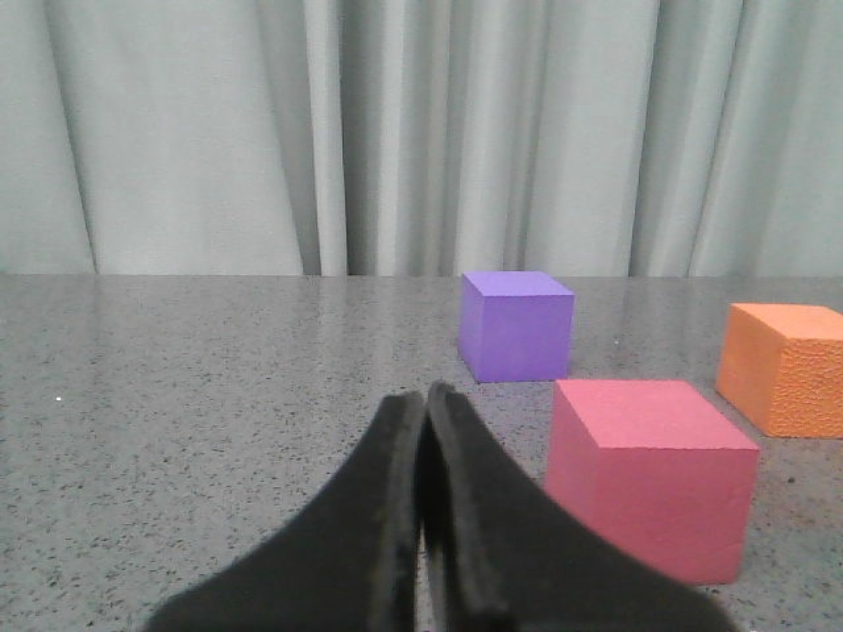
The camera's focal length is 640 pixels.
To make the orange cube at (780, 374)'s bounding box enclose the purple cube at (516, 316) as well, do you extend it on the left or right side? left
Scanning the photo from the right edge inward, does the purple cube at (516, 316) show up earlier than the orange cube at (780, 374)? no
